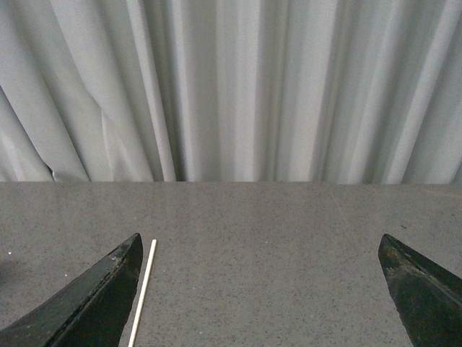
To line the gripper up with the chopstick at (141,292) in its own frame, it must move 28.1 cm down.
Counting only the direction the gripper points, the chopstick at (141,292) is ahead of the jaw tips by 19.7 cm.
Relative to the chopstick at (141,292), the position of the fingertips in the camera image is higher.
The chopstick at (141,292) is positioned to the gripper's left.
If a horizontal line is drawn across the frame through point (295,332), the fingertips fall above it.
